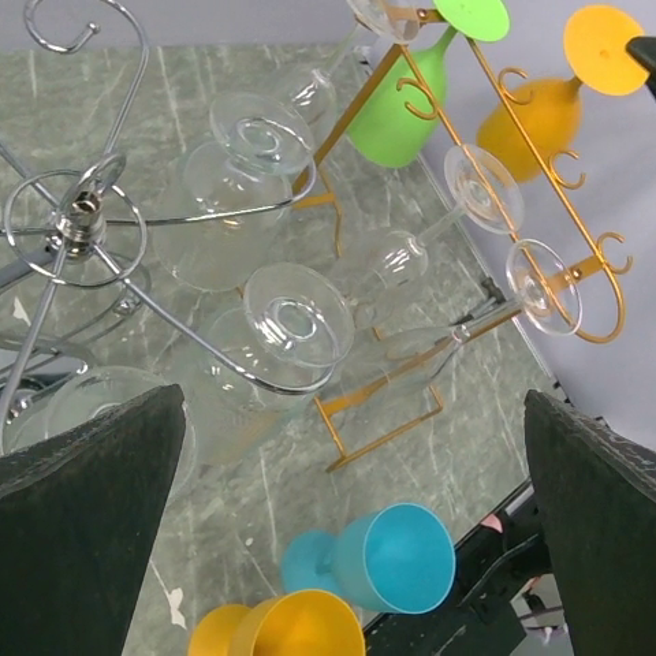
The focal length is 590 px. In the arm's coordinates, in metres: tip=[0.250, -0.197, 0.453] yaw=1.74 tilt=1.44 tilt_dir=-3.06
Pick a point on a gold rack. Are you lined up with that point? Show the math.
Gold rack: at (592, 265)
Going straight down, the gripper lands at: (77, 584)
Error right in the picture ≈ 0.257 m
Error up in the picture ≈ 0.207 m
Picture right, in the arm's axes = (cos(yaw), sin(yaw)) = (cos(1.74), sin(1.74)) = (-0.168, 0.986)
Picture up, in the arm's axes = (-sin(yaw), cos(yaw)) = (-0.986, -0.168)
Move = error right × picture right + error up × picture up = 0.257 × (-0.168, 0.986) + 0.207 × (-0.986, -0.168) = (-0.247, 0.219) m
Goal = tip + move = (0.250, -0.197) + (-0.247, 0.219) = (0.003, 0.022) m
Length of the move = √((-0.247)² + 0.219²) = 0.330 m
Lined up (within 0.02 m)? 0.330 ≥ 0.02, so no
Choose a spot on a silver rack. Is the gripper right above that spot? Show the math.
Silver rack: at (73, 231)
Going straight down, the gripper lands at: (77, 584)
Error right in the picture ≈ -0.074 m
Error up in the picture ≈ 0.098 m
Picture right, in the arm's axes = (cos(yaw), sin(yaw)) = (cos(1.74), sin(1.74)) = (-0.168, 0.986)
Picture up, in the arm's axes = (-sin(yaw), cos(yaw)) = (-0.986, -0.168)
Move = error right × picture right + error up × picture up = -0.074 × (-0.168, 0.986) + 0.098 × (-0.986, -0.168) = (-0.084, -0.089) m
Goal = tip + move = (0.250, -0.197) + (-0.084, -0.089) = (0.166, -0.286) m
Length of the move = √((-0.084)² + (-0.089)²) = 0.122 m
Lined up (within 0.02 m)? 0.122 ≥ 0.02, so no
